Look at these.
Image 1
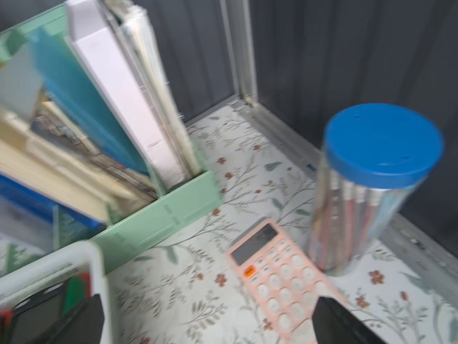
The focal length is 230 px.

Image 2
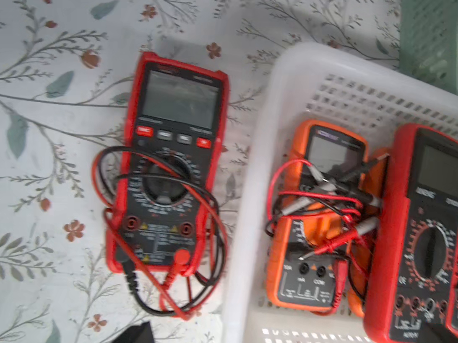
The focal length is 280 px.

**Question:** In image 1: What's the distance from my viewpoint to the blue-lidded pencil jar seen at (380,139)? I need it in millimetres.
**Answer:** roughly 173 mm

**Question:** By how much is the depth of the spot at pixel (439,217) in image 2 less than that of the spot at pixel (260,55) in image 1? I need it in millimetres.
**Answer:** 255 mm

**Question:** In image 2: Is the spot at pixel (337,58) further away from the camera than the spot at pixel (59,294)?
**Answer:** no

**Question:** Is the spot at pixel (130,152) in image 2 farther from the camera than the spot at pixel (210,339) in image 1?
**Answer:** no

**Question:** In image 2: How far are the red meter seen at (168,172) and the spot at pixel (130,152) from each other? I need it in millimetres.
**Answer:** roughly 34 mm

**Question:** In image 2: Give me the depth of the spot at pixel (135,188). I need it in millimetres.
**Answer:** roughly 238 mm

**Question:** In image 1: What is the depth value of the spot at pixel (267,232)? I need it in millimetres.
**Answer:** roughly 355 mm

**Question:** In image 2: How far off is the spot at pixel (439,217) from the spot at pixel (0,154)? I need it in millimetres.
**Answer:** roughly 392 mm

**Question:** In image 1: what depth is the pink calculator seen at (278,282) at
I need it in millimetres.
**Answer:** roughly 310 mm

